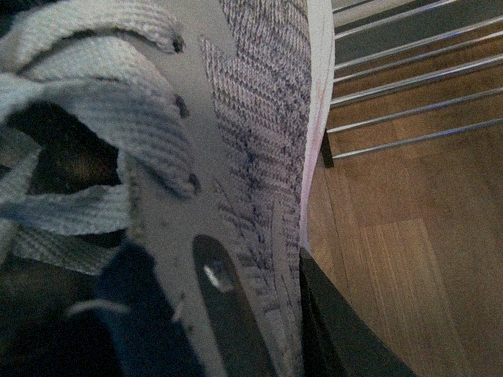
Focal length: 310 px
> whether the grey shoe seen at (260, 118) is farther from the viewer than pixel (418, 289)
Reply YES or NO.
NO
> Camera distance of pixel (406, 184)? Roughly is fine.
57 cm
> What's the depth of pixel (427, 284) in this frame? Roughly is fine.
51 cm
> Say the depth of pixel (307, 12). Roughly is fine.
10 cm
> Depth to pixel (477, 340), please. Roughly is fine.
46 cm
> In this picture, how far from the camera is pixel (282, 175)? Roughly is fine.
8 cm
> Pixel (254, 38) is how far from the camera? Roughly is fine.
8 cm
